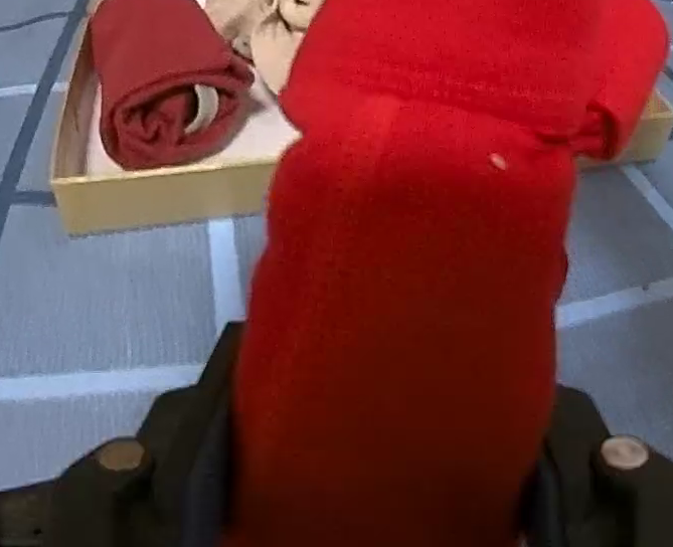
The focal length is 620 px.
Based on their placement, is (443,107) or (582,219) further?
(582,219)

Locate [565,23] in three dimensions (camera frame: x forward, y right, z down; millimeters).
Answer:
(83, 35, -37)

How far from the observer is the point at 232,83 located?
10.51 inches

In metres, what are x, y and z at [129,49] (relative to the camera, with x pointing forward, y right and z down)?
(0.270, -0.101, -0.104)

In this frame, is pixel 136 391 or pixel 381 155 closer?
pixel 381 155

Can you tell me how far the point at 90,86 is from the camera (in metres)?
0.308

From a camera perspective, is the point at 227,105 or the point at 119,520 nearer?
the point at 119,520

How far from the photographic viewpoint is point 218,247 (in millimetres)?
245

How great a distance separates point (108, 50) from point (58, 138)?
0.068 meters

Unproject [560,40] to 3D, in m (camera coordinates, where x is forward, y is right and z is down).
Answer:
(0.084, 0.034, -0.035)

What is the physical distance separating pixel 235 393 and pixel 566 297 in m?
0.173

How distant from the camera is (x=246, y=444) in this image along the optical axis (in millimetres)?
93

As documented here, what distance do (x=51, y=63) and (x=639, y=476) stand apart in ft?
1.241

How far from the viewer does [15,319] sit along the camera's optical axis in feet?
0.693

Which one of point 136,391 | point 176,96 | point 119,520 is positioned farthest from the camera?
point 176,96

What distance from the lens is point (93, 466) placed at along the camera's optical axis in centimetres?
8.4

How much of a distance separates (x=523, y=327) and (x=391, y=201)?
0.026 m

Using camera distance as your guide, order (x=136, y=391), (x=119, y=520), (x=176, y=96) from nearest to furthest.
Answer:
(x=119, y=520), (x=136, y=391), (x=176, y=96)

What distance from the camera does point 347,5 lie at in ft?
0.317

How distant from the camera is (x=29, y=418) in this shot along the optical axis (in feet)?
0.605

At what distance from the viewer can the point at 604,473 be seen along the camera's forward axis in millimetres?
79

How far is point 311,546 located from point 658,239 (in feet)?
0.757

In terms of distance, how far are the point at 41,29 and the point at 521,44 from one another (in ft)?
1.307
